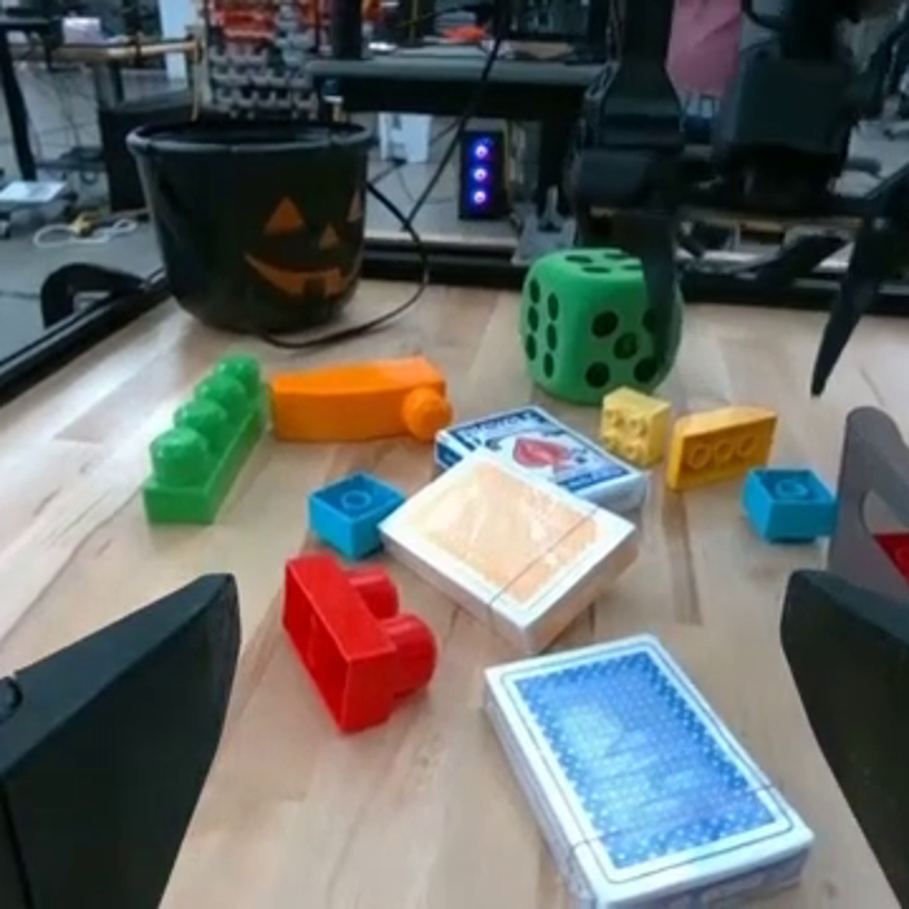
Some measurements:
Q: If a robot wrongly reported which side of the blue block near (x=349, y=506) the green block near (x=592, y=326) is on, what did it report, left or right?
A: Left.
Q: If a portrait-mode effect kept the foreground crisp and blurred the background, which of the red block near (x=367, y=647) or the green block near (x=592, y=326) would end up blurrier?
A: The green block.
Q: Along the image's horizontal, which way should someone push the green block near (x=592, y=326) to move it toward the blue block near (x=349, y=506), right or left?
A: Left.
